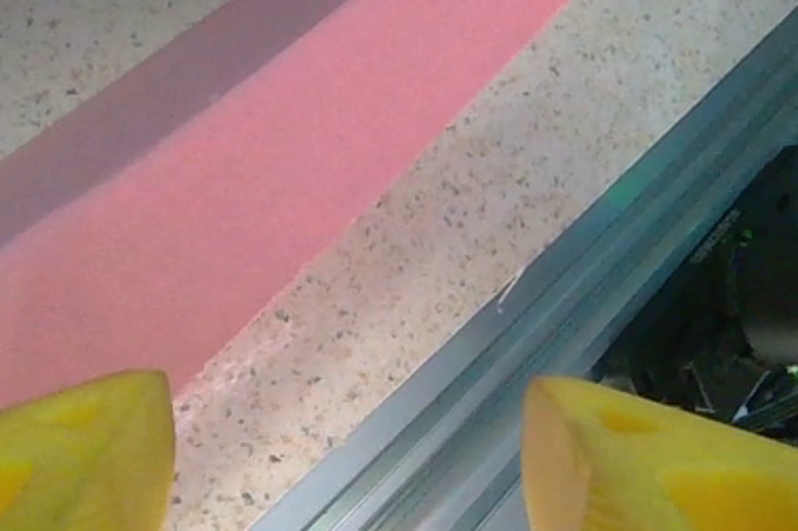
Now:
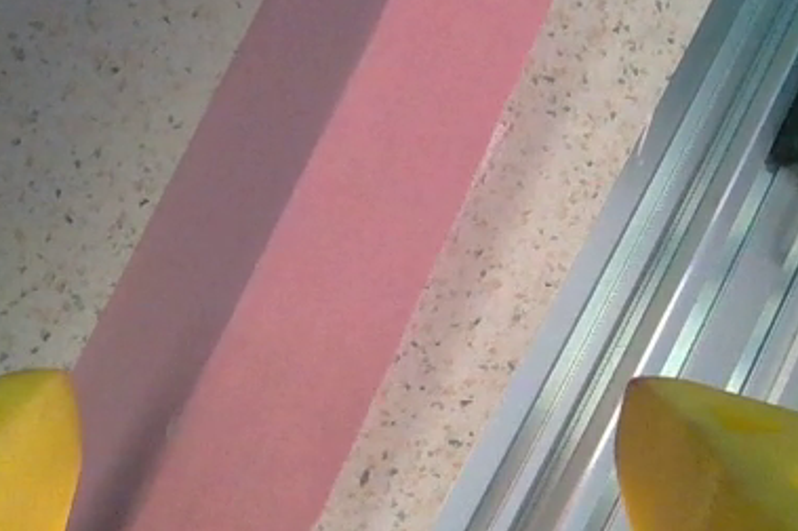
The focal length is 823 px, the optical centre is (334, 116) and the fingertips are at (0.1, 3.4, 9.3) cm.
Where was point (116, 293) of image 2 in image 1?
[1, 165]
